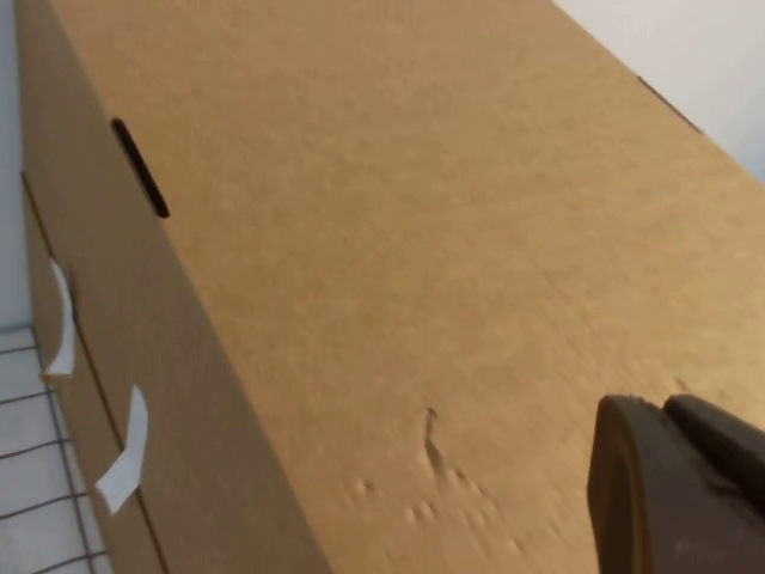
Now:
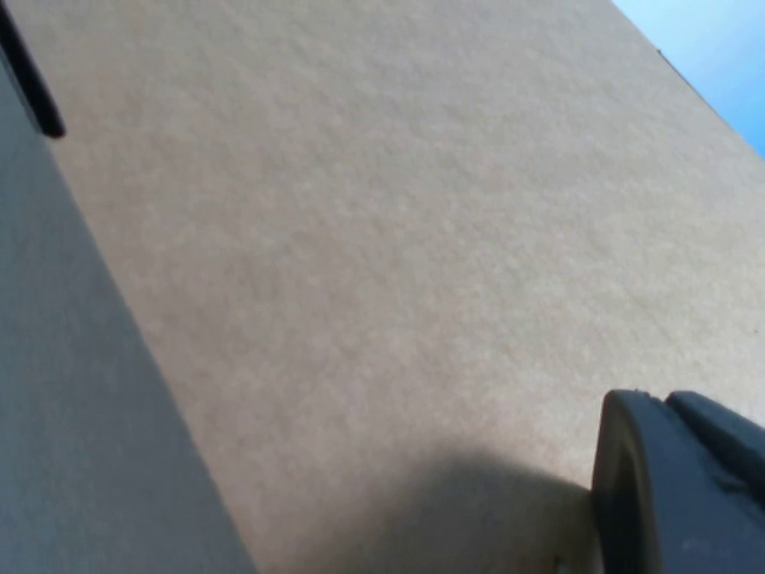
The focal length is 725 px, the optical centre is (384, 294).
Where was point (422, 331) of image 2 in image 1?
[364, 299]
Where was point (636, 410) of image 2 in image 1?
on the gripper
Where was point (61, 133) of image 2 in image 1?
[167, 215]
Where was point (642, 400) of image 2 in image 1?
on the gripper
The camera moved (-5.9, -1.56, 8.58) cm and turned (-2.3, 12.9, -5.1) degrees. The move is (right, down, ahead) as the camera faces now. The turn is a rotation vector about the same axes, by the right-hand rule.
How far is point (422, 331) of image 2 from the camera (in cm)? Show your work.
Same point in image 1: (364, 299)
Lens distortion: small
Without the rotation = (364, 299) rotated by (2.3, -12.9, 5.1) degrees = (198, 260)
Parallax in x = 198 - 422 = -224 px
Pixels from centre = 198 - 384 = -186 px
Depth = (focal length * move right - pixels from centre * move ahead) / parallax = (725 * (-5.9) - (-186) * 8.58) / (-224) = (-4277.5 - (-1595.88)) / (-224) = -2681.62 / (-224) = 12.0 cm
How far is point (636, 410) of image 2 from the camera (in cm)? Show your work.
Same point in image 1: it moves with the camera, so can't triangulate
Estimated depth ≈ 10.6 cm
